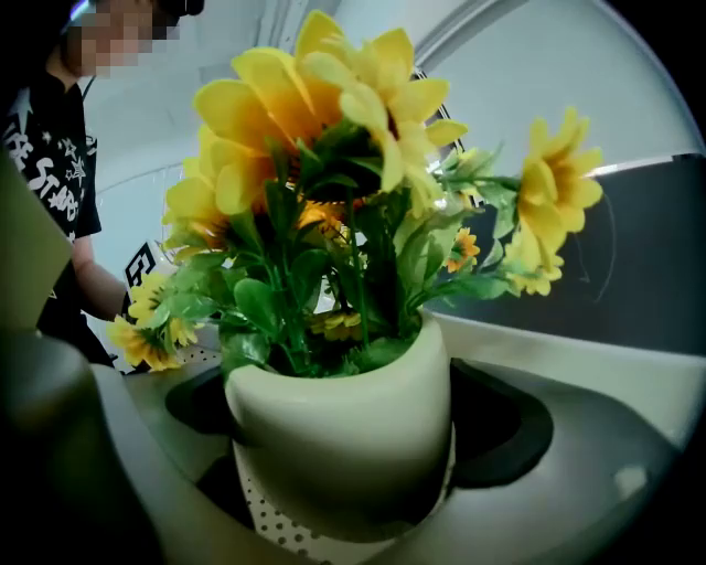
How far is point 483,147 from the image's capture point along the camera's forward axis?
12.27 inches
